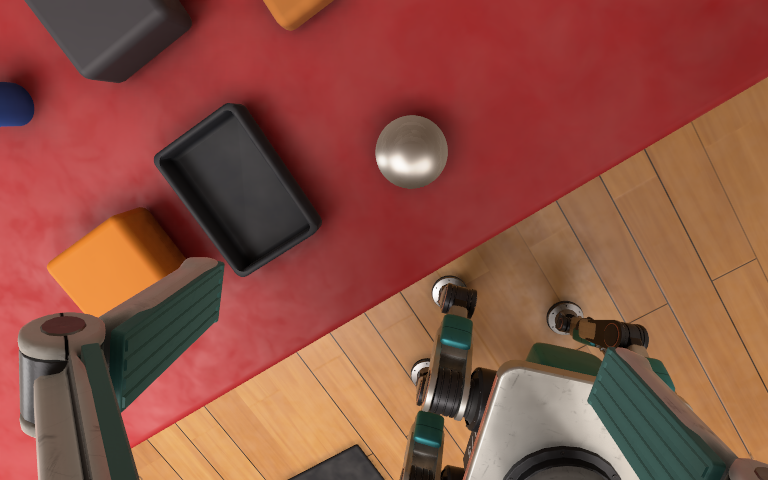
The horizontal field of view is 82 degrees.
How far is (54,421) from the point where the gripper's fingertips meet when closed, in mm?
110

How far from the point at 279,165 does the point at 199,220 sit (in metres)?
0.09

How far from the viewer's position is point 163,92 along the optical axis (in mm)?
392

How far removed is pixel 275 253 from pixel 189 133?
0.12 metres

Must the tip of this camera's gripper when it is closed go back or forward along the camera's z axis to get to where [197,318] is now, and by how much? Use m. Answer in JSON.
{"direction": "back", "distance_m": 0.019}

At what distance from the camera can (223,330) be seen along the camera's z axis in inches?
17.74

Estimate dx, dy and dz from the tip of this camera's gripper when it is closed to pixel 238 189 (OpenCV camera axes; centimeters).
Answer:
(-14.2, -8.1, 23.7)

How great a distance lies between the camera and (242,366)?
46.0 cm

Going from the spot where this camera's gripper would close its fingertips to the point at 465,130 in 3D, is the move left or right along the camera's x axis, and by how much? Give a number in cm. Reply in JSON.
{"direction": "right", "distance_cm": 6.1}

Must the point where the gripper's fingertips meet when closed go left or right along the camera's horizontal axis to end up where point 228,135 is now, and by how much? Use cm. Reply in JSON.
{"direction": "left", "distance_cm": 14.7}

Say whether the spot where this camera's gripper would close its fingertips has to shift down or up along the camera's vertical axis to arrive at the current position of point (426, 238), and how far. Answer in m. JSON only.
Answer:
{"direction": "up", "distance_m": 0.036}

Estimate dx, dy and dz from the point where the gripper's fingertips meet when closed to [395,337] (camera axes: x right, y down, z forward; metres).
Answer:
(0.024, 0.246, 1.110)

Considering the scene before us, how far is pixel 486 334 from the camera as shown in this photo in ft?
4.13

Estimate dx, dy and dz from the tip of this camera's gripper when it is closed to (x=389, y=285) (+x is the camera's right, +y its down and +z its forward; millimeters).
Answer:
(-4, 9, 259)

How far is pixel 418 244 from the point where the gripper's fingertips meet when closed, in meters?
0.25

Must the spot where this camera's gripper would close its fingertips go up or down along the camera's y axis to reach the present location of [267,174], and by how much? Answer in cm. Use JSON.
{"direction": "up", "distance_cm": 9.4}

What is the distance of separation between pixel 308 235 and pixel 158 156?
0.470 ft

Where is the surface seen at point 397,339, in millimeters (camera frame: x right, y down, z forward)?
(39, 286, 1280)

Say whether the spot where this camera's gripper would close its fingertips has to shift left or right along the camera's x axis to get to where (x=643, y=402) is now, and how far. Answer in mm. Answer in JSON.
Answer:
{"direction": "right", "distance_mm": 71}

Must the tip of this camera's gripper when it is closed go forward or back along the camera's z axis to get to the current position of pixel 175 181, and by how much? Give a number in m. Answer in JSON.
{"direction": "forward", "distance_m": 0.218}
